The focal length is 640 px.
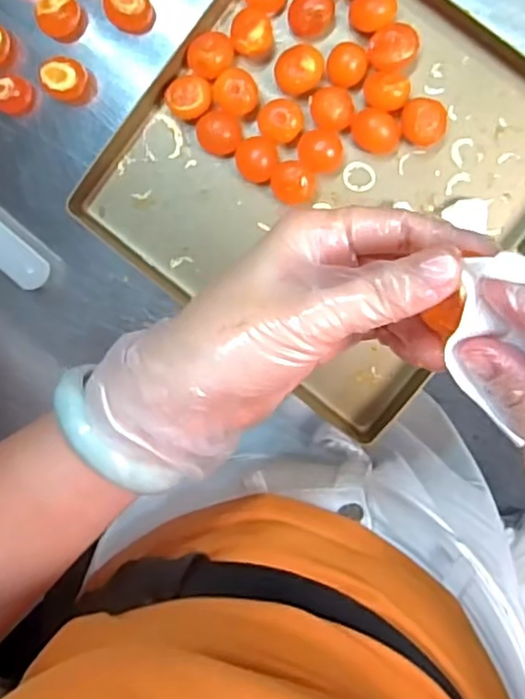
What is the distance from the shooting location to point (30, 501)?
274 millimetres

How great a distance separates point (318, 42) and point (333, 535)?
1.081 ft

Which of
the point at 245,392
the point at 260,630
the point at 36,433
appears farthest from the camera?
the point at 260,630

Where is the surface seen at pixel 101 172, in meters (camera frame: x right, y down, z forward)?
(-0.120, -0.134, 0.468)

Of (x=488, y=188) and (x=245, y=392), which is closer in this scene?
(x=245, y=392)

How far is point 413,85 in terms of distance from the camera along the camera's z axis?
439 mm

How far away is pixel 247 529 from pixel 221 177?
0.798ft

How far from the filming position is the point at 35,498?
0.899 ft

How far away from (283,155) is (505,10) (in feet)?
0.643

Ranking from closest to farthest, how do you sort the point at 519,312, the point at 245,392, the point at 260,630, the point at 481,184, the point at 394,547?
the point at 519,312, the point at 245,392, the point at 260,630, the point at 394,547, the point at 481,184

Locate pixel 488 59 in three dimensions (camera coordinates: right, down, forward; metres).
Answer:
(0.162, -0.208, 0.430)

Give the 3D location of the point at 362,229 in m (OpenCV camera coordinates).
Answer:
(0.038, -0.046, 0.237)

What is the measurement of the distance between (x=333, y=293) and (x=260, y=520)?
0.718 ft

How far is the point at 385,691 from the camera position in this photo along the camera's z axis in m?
0.312

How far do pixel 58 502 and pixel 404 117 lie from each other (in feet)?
1.073

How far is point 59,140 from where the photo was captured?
1.558ft

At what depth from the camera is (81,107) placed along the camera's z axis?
0.476 metres

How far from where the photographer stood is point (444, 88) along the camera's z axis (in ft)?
1.436

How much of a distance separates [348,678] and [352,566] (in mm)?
72

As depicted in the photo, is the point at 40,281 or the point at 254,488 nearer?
the point at 254,488

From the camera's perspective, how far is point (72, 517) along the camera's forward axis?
27.5 centimetres

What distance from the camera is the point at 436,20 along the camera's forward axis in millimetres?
425

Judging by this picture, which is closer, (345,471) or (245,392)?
(245,392)
